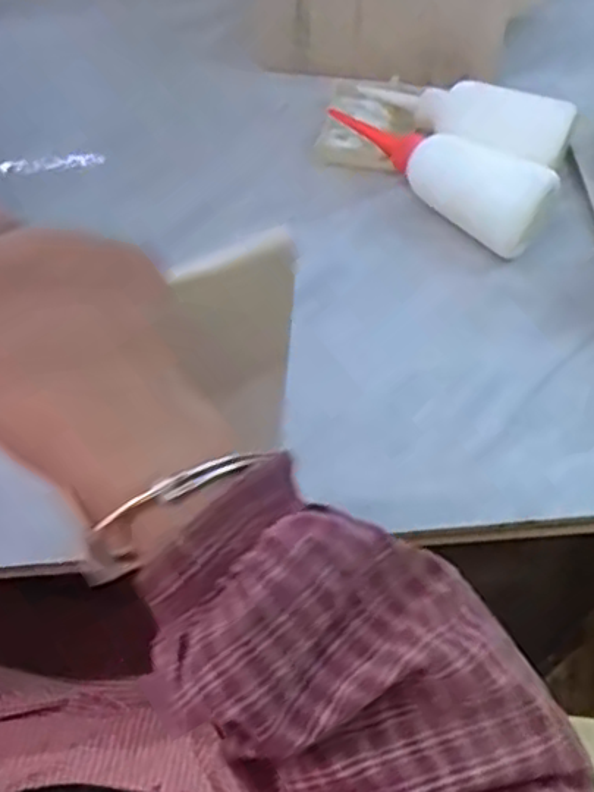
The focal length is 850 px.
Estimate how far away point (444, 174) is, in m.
0.59
